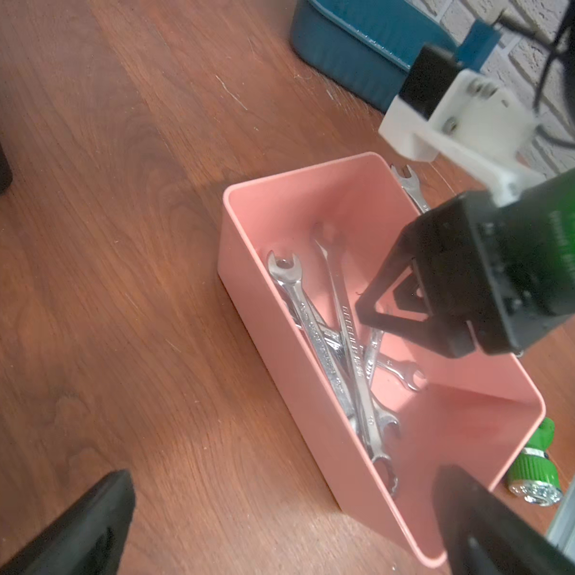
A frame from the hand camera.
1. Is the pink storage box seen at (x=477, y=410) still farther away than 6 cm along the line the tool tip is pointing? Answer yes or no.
Yes
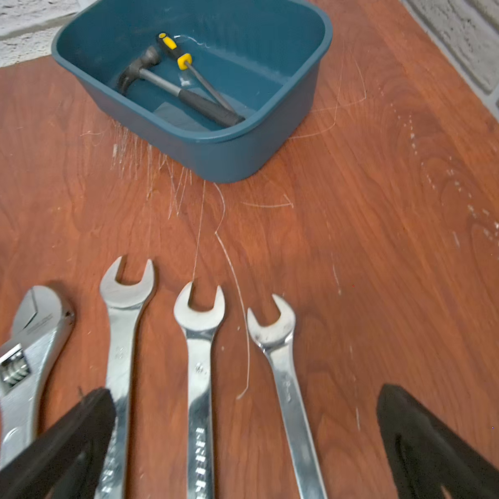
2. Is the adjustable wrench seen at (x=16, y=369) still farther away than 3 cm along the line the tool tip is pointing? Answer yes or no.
Yes
